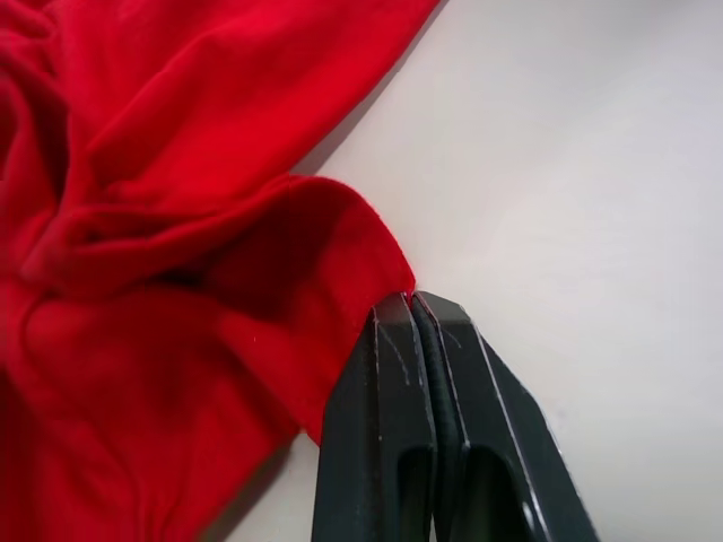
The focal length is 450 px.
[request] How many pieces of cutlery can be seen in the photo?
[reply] There are zero pieces of cutlery in view.
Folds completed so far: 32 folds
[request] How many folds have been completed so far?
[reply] So far, 32 folds have been completed.
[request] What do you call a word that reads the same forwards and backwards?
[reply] A palindrome
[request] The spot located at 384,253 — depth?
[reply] 9.9 cm
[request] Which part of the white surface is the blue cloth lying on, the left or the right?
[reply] It lies on the left, but the cloth is red, not blue.
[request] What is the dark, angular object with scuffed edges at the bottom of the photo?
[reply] A robot gripper
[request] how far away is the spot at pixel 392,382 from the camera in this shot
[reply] 6.5 cm
